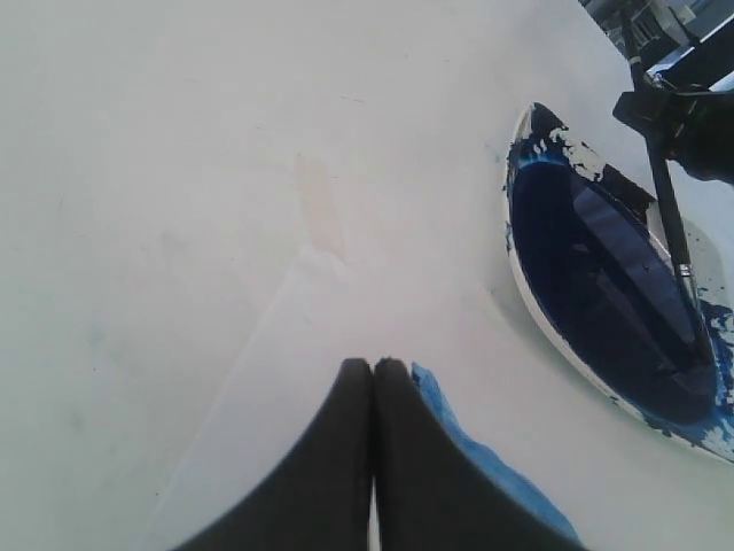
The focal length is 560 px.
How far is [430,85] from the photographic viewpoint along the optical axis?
0.420 m

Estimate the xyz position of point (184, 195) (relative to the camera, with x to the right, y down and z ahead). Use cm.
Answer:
(-7.8, -2.3, 24.3)

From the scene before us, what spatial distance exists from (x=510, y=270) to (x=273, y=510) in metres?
0.298

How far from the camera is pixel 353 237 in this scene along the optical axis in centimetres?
28.6

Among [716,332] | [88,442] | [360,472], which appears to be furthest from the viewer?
[716,332]

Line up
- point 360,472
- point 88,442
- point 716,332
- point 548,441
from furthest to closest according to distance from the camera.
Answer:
point 716,332 → point 548,441 → point 88,442 → point 360,472

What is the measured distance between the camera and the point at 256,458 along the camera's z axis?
199 millimetres

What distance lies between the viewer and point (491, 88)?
0.476 meters

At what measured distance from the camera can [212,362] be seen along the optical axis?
209mm

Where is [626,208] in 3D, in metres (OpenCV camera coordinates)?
(0.217, -0.035, 0.473)

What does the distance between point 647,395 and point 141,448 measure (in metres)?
0.291

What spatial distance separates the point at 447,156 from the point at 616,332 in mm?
157

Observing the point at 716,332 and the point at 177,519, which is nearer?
the point at 177,519

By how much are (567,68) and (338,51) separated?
33.6 cm

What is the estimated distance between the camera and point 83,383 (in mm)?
181

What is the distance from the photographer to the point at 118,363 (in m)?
0.191

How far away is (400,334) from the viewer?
26.8cm

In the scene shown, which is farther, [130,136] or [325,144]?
[325,144]

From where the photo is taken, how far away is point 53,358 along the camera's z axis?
18.1 cm

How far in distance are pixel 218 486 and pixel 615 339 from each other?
27.1 centimetres

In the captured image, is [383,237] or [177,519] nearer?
[177,519]

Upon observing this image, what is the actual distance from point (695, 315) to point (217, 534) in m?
0.449

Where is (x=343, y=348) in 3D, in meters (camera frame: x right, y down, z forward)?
(-0.009, 0.043, 0.245)
